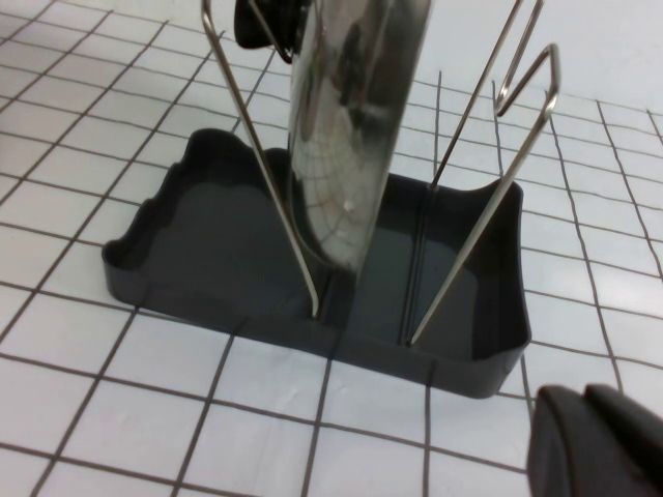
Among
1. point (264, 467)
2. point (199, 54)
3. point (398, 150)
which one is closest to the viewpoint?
point (264, 467)

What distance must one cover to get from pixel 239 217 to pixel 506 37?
273 millimetres

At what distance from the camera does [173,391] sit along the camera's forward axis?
11.02 inches

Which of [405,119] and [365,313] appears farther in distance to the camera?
[405,119]

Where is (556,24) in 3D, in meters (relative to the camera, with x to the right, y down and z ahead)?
(0.184, -0.192, 0.513)

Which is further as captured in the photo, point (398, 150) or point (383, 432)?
point (398, 150)

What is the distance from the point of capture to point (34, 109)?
16.52 inches

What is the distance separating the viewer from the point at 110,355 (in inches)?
11.35

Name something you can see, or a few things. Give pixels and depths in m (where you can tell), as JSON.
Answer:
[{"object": "tray", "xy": [207, 250], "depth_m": 0.346}, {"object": "lid", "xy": [348, 124]}, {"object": "wires", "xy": [264, 176]}]

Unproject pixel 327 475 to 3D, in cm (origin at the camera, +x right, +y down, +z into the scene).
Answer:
(-0.1, 8.9, 26.3)

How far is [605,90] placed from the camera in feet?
1.818

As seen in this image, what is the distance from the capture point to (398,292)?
1.134ft

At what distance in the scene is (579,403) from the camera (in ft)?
0.348

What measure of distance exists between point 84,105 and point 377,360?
0.279 meters

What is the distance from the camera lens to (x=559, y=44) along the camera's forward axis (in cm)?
52.6

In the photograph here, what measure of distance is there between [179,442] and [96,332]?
7.1 cm

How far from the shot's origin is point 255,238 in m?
0.358

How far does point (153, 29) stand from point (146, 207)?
0.256 m
